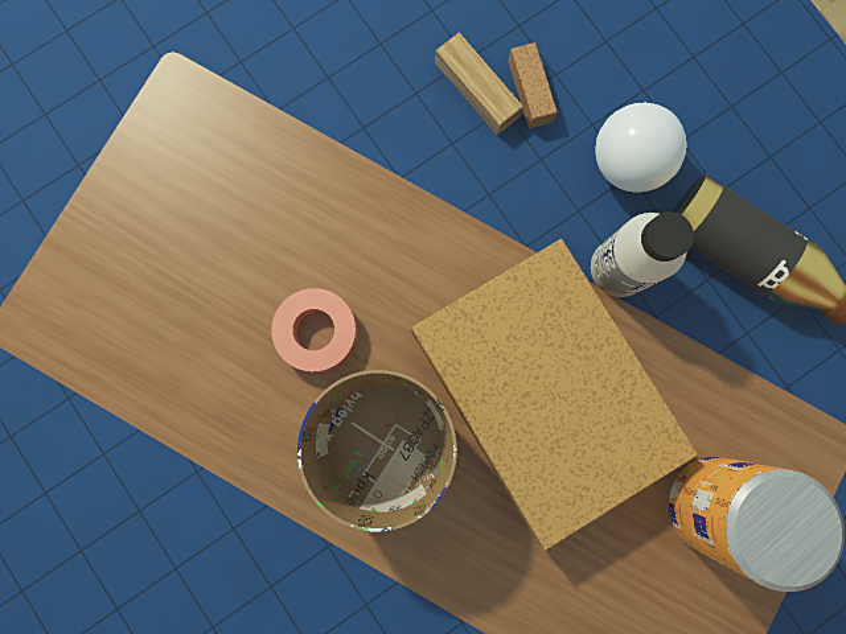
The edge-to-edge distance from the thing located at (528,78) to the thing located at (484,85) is 0.4 cm.
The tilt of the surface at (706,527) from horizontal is 90°.
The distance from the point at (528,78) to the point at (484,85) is 3.5 cm.
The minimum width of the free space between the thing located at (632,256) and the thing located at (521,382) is 1.7 cm.
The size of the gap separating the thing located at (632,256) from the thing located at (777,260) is 1.5 cm.
